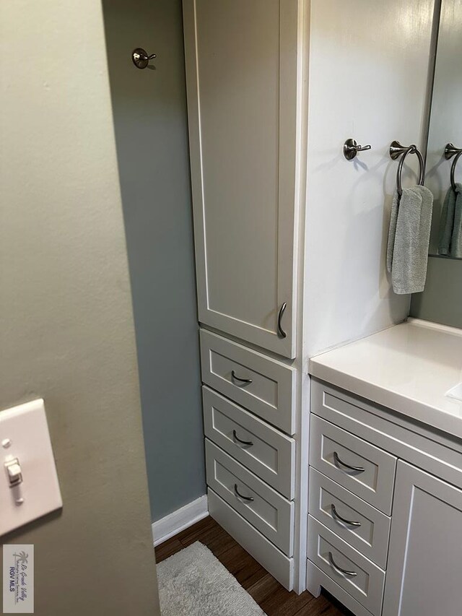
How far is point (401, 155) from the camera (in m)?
1.303
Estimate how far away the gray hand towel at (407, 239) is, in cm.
131.5
